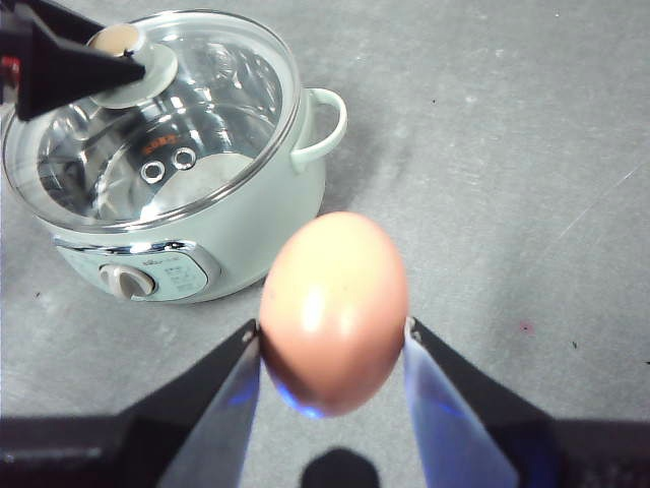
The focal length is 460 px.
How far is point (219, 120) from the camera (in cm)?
45.6
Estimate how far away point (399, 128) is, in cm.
50.6
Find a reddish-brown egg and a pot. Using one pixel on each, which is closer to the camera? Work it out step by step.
Reddish-brown egg: pixel (334, 306), depth ≈ 11.3 cm
Pot: pixel (255, 229), depth ≈ 35.3 cm
Depths: 11.3 < 35.3
Closer: reddish-brown egg
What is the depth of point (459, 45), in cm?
56.2
